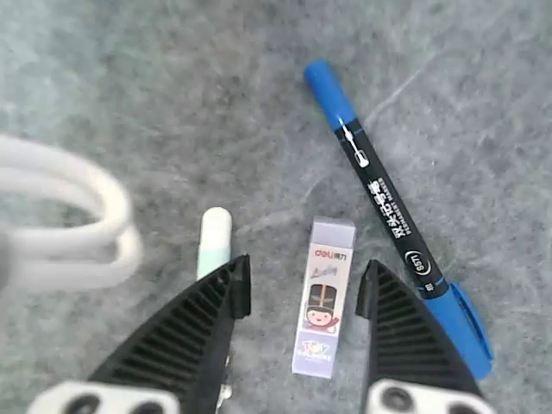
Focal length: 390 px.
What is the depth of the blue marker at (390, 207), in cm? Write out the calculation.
Actual size ≈ 13.7 cm
Endpoints: (306, 67), (489, 372)
Size in the image = √((489 − 306)² + (372 − 67)²) = 356 px
Distance from the camera = focal length × actual size ÷ size in the image = 390 × 13.7 ÷ 356 = 15.0 cm
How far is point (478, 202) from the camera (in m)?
0.154
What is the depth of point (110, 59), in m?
0.150
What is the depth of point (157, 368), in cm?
8.6
